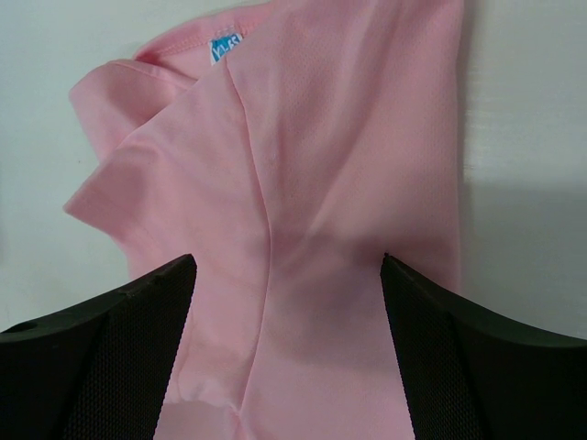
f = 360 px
Prompt: What's the depth to the point at <93, 199>?
[1] 107 mm
[2] 197 mm
Response: [2] 197 mm

Prompt: Relative to the camera, is the point at <503, 298> nearer than the point at <351, 399>?
[1] No
[2] Yes
Response: [2] Yes

Prompt: Kindly provide the distance between the point at <93, 199> and the point at <223, 187>.
[1] 80 mm
[2] 314 mm
[3] 159 mm
Response: [1] 80 mm

